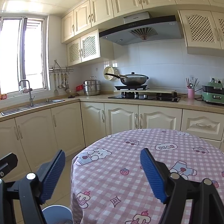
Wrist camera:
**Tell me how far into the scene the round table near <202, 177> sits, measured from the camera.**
~24.5 cm.

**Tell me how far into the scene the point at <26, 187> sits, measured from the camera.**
~5.6 cm.

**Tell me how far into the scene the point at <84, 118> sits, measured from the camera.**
~159.5 cm.

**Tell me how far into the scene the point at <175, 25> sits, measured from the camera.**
~83.5 cm.

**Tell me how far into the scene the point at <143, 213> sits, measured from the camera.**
~18.2 cm.

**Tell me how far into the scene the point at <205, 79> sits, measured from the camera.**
~111.5 cm.

